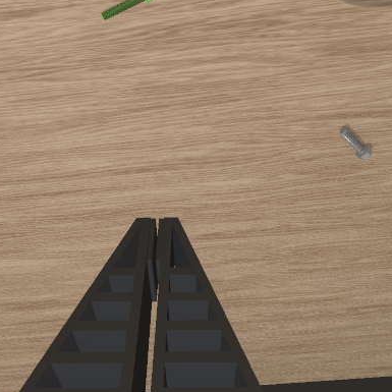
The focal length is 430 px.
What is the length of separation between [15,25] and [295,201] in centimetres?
30.6

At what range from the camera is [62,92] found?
366 mm

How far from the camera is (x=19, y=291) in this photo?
1.849ft

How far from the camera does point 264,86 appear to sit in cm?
36.5

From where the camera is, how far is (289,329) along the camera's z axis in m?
0.64

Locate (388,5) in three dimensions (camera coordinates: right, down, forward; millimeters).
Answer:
(143, -142, 321)

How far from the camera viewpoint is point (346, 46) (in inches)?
13.47

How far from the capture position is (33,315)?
603mm

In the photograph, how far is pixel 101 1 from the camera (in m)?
0.32

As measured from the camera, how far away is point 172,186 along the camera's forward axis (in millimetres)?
443

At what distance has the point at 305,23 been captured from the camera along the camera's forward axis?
32.9cm

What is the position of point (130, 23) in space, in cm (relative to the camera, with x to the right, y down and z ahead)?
(-4.9, -13.0, 32.7)

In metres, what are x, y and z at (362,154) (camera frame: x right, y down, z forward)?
(0.156, -0.039, 0.404)
